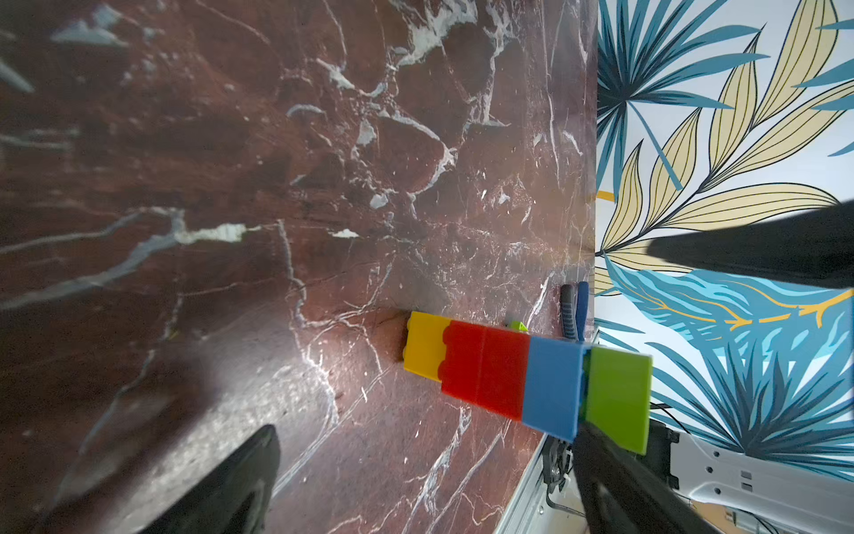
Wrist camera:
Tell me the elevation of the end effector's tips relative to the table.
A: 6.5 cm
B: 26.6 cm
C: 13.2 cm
A: 6.5 cm
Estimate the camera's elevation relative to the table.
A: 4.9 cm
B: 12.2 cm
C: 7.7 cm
B: 12.2 cm
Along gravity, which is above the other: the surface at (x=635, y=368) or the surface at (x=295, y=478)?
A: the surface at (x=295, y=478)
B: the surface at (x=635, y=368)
B: the surface at (x=635, y=368)
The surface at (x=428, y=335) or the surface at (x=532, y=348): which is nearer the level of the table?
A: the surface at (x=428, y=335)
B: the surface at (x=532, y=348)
A: the surface at (x=428, y=335)
